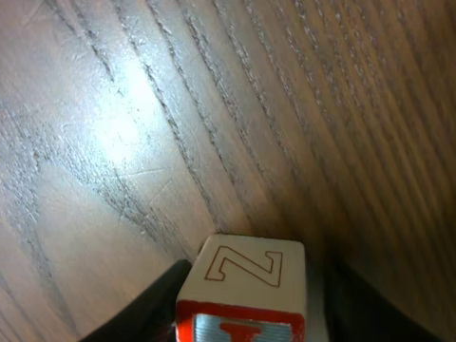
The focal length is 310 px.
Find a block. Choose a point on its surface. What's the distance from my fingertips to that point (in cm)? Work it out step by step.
Where the fingertips would meet: at (254, 282), depth ~ 9.5 cm
Block: at (242, 295), depth ~ 7.1 cm
Ahead = object depth - fingertip depth = 7.1 - 9.5 = -2.4 cm
Right of the fingertips ~ -0.3 cm
Down from the fingertips ~ -0.6 cm
Total distance = sqrt(ahead**2 + right**2 + down**2) = sqrt((-2.4)**2 + (-0.3)**2 + (-0.6)**2) = 2.5 cm
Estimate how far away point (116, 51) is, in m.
0.084
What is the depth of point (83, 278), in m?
0.109
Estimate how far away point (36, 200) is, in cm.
10.1
